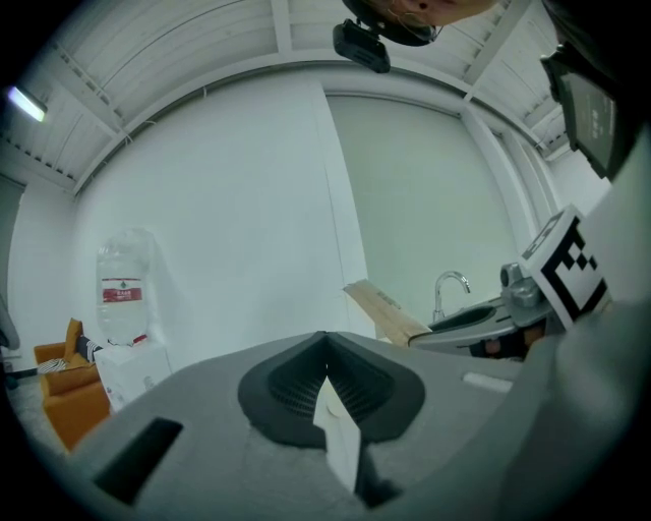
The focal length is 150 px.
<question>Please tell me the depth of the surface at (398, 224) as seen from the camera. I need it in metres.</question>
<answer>0.792m.</answer>
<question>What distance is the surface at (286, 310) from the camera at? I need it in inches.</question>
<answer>20.8in.</answer>
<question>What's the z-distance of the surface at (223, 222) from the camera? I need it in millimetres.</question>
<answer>571mm.</answer>
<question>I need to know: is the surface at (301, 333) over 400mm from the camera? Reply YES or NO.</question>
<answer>YES.</answer>
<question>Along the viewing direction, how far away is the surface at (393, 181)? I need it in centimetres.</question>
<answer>83.9cm.</answer>
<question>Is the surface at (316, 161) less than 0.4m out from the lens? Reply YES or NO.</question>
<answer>NO.</answer>
